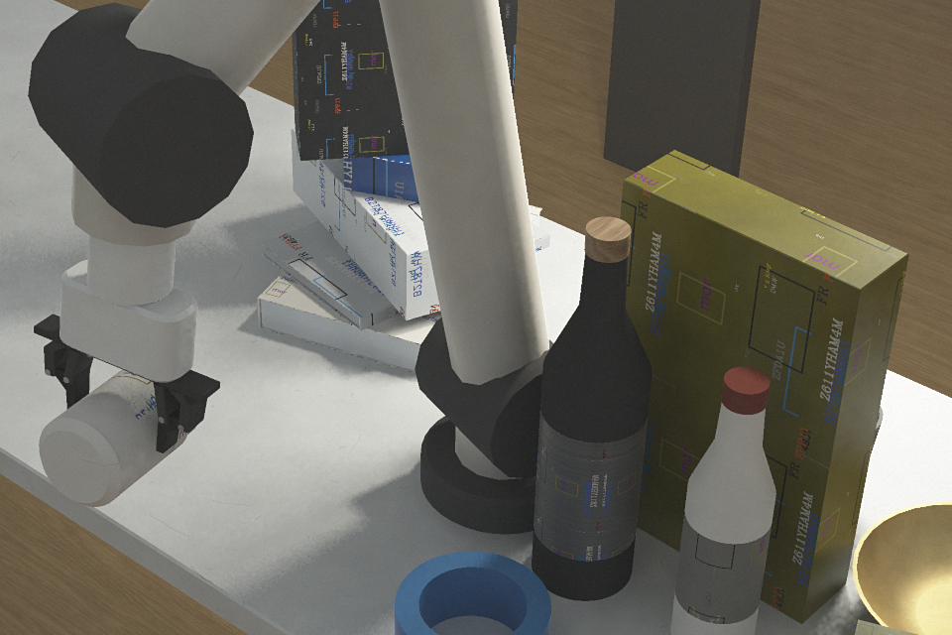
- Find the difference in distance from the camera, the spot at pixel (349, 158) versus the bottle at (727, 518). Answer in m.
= 0.36
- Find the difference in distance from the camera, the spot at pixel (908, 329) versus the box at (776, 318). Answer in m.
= 1.79
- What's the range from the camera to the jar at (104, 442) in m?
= 1.18
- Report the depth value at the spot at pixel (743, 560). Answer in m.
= 1.27
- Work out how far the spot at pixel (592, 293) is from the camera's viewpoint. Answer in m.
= 1.24
